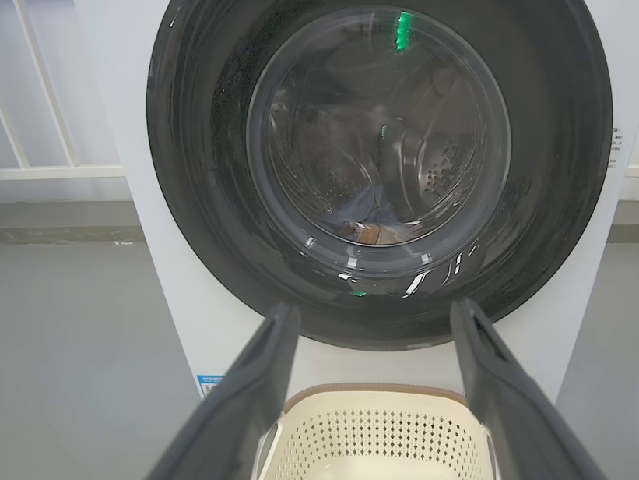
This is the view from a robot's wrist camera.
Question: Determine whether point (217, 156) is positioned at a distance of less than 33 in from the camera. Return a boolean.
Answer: true

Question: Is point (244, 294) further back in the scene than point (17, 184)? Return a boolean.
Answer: false

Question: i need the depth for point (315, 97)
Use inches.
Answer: 16.2 in

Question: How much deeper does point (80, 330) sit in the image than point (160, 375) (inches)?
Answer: 5.0 in

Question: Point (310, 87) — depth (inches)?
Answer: 16.0 in

